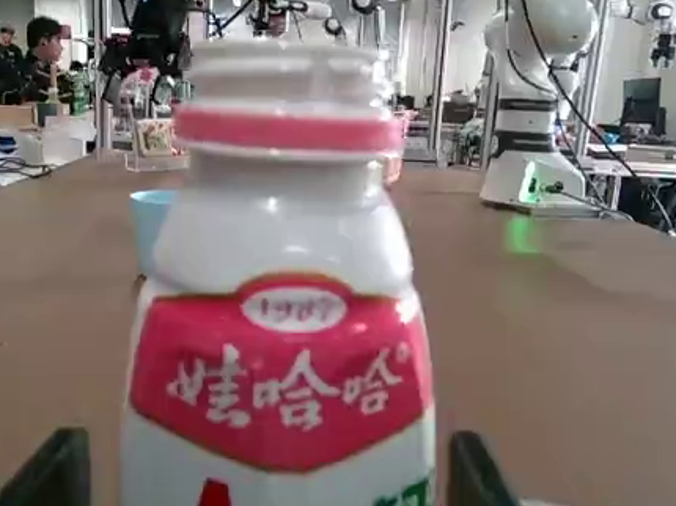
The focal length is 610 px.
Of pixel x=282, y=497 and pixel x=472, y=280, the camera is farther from pixel x=472, y=280.
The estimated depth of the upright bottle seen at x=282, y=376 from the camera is 9.0 cm.
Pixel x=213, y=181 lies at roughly 9.7 cm from the camera.
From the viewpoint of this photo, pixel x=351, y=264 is 9.5 cm away.
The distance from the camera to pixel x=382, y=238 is 10.0 cm.
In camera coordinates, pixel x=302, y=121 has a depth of 9.1 cm.
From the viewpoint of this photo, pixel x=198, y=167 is 9.8 cm away.
